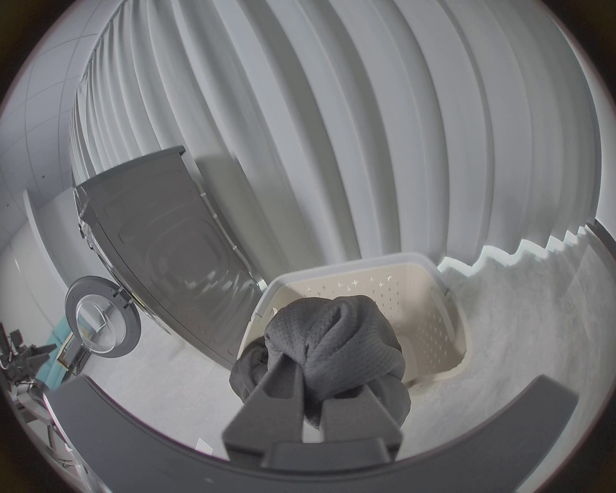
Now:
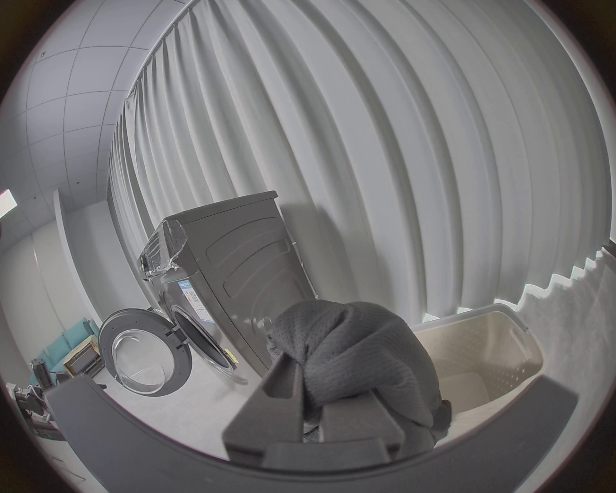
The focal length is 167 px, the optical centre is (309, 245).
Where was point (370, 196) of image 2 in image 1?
[278, 138]
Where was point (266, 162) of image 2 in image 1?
[180, 119]
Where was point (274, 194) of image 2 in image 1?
[181, 149]
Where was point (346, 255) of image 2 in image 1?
[259, 202]
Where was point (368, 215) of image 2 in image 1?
[282, 158]
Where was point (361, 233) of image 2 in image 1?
[274, 178]
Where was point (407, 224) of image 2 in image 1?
[314, 163]
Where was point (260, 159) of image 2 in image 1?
[176, 117]
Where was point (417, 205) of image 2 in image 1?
[331, 142]
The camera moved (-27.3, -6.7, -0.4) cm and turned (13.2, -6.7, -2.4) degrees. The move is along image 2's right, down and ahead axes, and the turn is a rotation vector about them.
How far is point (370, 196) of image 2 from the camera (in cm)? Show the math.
Match in image 1: (278, 138)
Lens distortion: too large to triangulate
Depth ≈ 63.3 cm
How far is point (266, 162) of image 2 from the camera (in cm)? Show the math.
Match in image 1: (180, 119)
Lens distortion: too large to triangulate
Depth ≈ 65.8 cm
